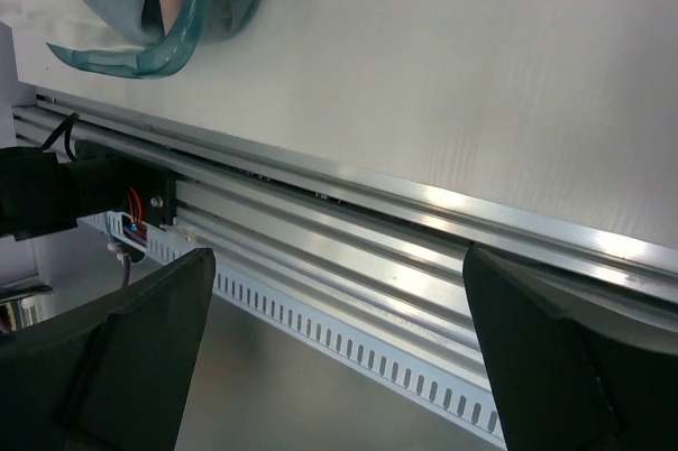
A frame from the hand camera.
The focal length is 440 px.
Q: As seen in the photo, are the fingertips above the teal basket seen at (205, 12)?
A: no
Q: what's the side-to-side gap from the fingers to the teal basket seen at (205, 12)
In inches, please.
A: 3.5 in left
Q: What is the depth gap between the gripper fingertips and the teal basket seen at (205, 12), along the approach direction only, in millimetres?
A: 201 mm
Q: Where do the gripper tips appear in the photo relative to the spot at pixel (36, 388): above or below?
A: above
